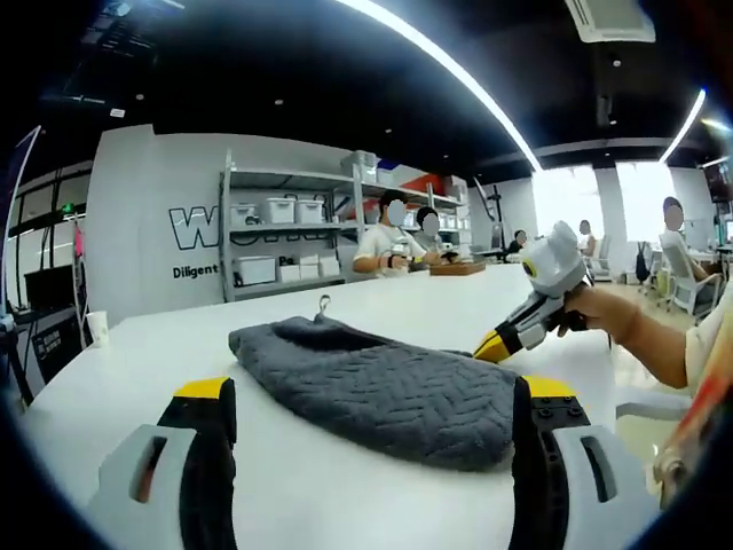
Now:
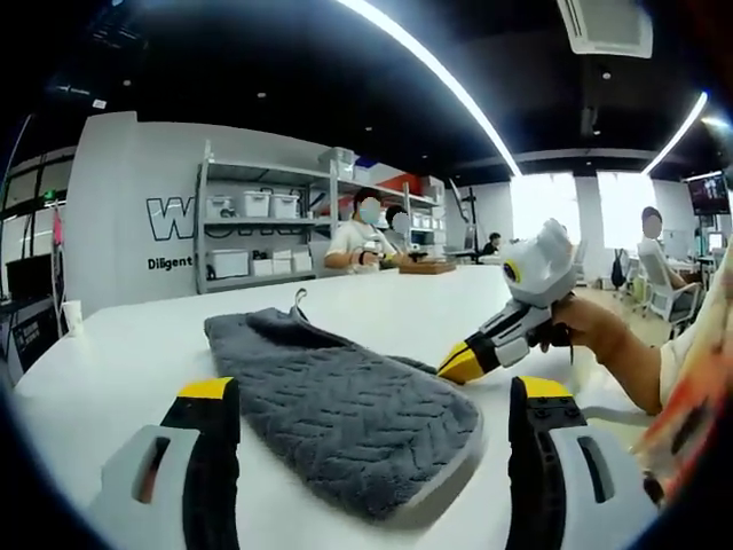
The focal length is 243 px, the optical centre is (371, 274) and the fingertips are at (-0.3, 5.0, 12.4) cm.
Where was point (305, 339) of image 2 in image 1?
[347, 342]
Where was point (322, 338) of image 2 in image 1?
[365, 340]
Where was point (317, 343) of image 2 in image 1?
[360, 344]
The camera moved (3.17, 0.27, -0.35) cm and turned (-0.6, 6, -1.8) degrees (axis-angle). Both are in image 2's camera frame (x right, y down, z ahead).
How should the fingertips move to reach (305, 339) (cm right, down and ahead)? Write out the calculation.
Same point in image 1: (347, 342)
Lens distortion: too large to triangulate
Depth: about 29.7 cm
Right of the camera: about -8.5 cm
Down from the camera: about 8.4 cm
From the fingertips = (right, down, depth) - fingertips = (-8.5, 8.4, 29.7) - (-0.3, 5.0, 12.4) = (-8.2, 3.4, 17.3) cm
Between the fingers? no
